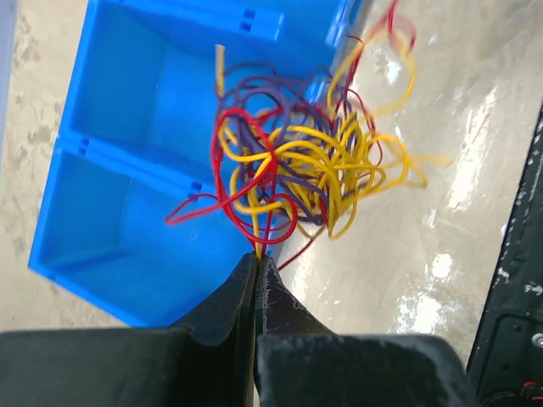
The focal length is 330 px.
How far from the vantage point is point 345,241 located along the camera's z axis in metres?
0.368

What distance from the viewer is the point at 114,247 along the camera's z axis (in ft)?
1.468

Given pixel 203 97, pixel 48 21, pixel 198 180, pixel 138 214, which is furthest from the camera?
pixel 48 21

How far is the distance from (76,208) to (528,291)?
1.587ft

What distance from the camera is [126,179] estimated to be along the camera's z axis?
0.436m

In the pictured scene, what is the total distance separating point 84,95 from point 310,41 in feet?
0.767

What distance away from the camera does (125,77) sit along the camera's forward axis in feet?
1.224

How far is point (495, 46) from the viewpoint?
317mm

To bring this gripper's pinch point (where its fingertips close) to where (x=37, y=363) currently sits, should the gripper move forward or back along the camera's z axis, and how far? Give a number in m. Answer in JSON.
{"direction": "back", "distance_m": 0.117}

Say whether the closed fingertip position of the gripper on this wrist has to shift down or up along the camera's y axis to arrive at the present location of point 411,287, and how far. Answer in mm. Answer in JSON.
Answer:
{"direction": "down", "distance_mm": 63}

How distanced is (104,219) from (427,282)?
1.290 ft

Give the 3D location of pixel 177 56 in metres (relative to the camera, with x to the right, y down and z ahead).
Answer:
(-0.125, -0.188, 0.413)

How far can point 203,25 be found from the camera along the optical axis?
29.1 cm

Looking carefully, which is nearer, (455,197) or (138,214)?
(455,197)

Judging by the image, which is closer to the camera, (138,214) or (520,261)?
(520,261)

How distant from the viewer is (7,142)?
0.516 meters

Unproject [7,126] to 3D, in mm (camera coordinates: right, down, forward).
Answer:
(-425, -125, 515)

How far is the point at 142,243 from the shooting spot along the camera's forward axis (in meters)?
0.444

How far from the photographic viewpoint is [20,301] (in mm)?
526

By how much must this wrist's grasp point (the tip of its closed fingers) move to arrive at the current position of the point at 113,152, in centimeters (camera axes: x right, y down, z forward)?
(-15.1, -7.7, 17.1)

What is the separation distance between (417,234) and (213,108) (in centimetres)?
27.6

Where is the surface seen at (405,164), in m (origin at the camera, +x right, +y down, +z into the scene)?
(0.135, -0.043, 0.344)

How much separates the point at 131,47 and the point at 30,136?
10.41 inches

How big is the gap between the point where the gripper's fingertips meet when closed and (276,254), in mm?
244

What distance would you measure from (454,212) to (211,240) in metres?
0.276

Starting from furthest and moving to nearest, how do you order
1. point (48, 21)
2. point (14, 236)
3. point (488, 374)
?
1. point (14, 236)
2. point (48, 21)
3. point (488, 374)

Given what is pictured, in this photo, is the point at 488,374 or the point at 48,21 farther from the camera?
the point at 48,21
